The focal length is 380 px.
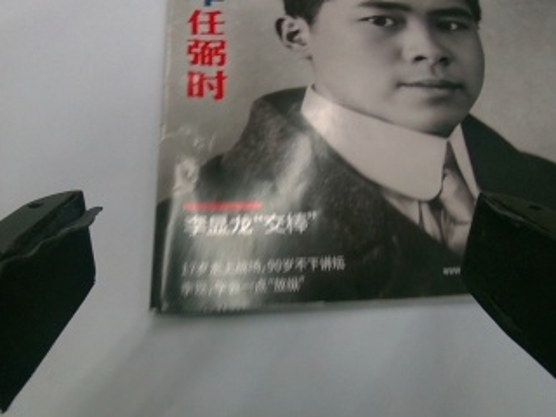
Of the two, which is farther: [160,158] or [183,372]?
[160,158]

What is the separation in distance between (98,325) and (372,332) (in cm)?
9.8

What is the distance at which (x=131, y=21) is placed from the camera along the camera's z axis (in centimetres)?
18.7

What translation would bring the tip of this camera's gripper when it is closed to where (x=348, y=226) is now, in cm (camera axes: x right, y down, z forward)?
(2.5, 0.5, 3.8)

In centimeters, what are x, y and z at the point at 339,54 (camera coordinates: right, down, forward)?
(3.0, -7.5, 18.5)

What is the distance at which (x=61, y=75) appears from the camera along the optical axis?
0.171 meters

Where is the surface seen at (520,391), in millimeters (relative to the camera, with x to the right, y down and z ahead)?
(82, 62, 132)

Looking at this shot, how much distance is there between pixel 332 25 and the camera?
19.2 centimetres

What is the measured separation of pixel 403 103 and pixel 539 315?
0.124m

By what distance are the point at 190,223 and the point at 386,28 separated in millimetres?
139

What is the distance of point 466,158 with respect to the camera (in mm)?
166

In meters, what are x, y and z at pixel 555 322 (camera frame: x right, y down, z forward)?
(0.049, 0.020, 0.070)

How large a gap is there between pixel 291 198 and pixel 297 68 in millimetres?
68

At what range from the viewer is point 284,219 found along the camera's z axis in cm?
15.0

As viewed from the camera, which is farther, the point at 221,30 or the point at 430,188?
the point at 221,30

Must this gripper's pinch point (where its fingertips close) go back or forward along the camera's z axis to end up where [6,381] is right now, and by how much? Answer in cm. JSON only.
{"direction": "back", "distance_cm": 5.4}

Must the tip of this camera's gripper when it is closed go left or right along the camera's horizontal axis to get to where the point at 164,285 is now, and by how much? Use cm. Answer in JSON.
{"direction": "left", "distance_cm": 4.4}

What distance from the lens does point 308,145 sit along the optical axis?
0.538 feet

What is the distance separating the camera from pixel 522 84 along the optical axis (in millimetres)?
185

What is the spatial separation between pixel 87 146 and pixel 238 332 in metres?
0.101

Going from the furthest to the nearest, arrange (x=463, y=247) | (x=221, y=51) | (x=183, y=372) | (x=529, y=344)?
1. (x=221, y=51)
2. (x=463, y=247)
3. (x=183, y=372)
4. (x=529, y=344)

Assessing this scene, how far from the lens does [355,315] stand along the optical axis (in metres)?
0.138

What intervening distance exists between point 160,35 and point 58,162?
8.1 centimetres

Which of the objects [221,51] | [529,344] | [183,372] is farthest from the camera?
[221,51]

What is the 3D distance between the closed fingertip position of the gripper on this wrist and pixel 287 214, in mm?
39

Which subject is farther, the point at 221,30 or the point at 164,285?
the point at 221,30

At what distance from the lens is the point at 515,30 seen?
0.199 meters
